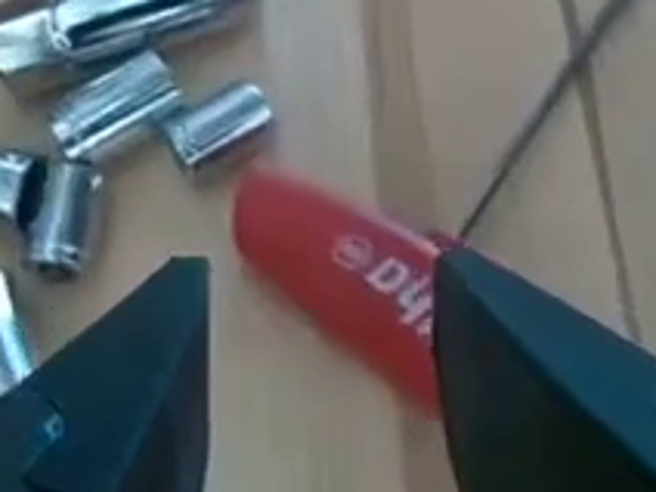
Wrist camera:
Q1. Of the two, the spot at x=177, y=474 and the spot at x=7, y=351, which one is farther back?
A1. Looks like the spot at x=7, y=351.

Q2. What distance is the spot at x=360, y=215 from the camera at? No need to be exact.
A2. Approximately 0.19 metres.

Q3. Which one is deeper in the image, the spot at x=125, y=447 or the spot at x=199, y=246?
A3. That's the spot at x=199, y=246.

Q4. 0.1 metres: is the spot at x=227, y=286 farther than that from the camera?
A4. Yep

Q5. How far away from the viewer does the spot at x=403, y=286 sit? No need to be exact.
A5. 0.18 metres, roughly.

